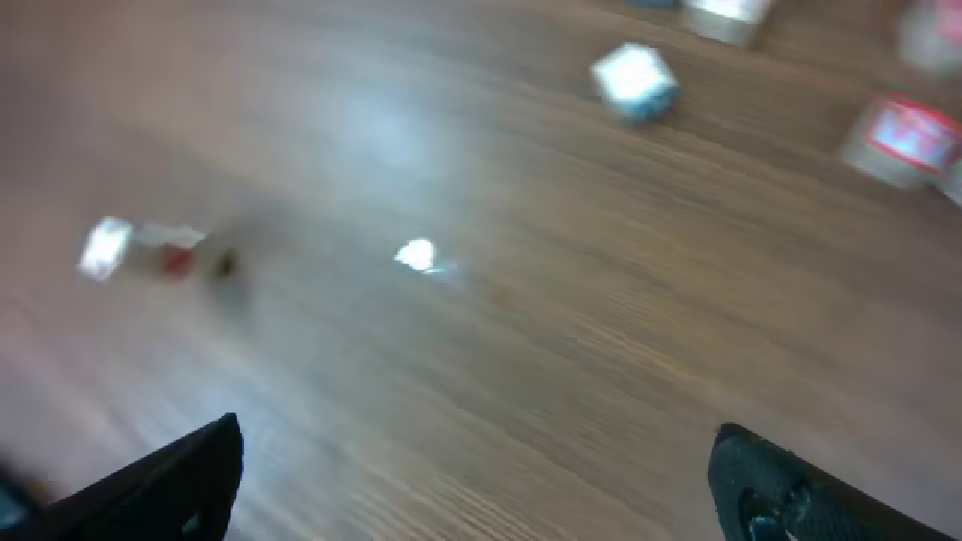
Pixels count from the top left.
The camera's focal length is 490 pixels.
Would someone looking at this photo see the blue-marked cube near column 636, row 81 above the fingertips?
Yes.
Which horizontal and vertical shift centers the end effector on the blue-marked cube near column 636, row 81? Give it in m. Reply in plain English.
You'd go 0.100 m to the right and 0.051 m up.
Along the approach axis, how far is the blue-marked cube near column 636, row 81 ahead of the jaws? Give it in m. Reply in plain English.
Still 0.259 m.
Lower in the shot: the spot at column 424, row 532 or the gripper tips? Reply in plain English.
In the shot, the spot at column 424, row 532 appears lower than the gripper tips.
